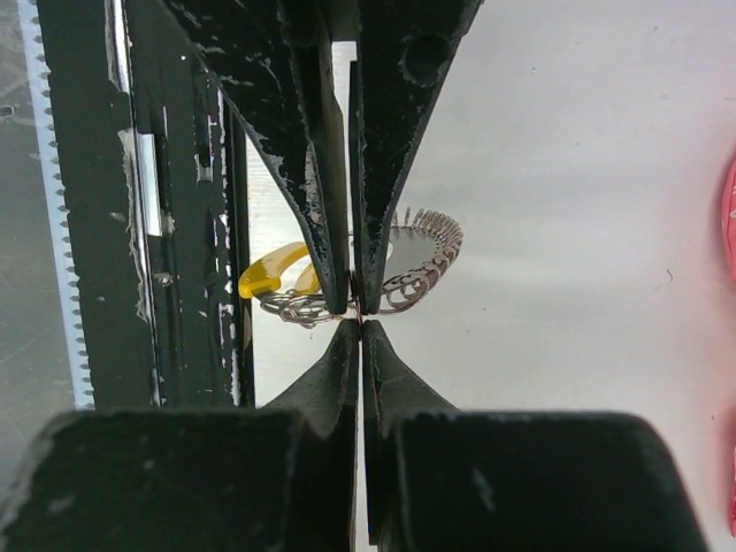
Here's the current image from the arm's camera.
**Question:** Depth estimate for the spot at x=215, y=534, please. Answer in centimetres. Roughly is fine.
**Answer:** 3 centimetres

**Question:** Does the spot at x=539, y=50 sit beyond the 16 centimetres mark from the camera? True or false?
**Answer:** true

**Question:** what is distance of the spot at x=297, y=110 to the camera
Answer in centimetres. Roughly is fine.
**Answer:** 8 centimetres

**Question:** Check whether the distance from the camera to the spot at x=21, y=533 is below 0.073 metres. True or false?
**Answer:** true

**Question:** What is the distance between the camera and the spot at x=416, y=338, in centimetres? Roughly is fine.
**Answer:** 34 centimetres

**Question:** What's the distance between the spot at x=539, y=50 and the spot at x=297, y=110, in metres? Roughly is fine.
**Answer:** 0.27 metres

